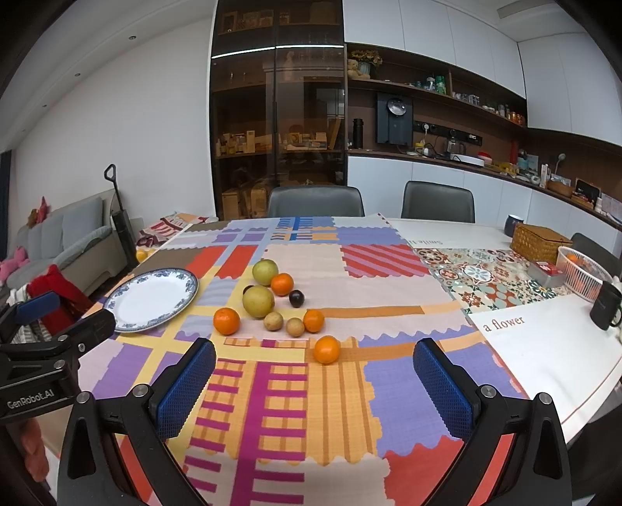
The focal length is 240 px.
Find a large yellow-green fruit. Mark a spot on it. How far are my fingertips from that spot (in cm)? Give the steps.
Where the fingertips would meet: at (316, 334), depth ≈ 12.9 cm
Large yellow-green fruit: at (257, 301), depth ≈ 34.6 cm
Ahead = object depth - fingertip depth = 34.6 - 12.9 = 21.7 cm
Right of the fingertips ≈ -8.5 cm
Down from the fingertips ≈ 1.2 cm
Total distance = √(ahead² + right² + down²) = √(21.7² + (-8.5)² + 1.2²) = 23.3 cm
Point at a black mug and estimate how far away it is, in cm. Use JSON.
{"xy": [512, 218], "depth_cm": 73.4}
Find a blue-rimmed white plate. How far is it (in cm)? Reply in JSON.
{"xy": [152, 297], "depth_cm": 39.7}
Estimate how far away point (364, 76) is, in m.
1.165
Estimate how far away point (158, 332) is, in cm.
31.9
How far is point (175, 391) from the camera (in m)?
0.066
